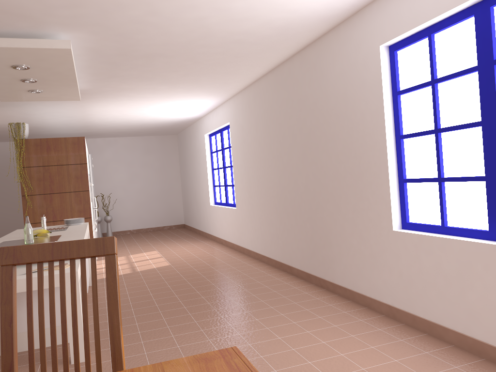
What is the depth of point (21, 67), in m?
3.830
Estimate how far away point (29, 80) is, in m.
4.308
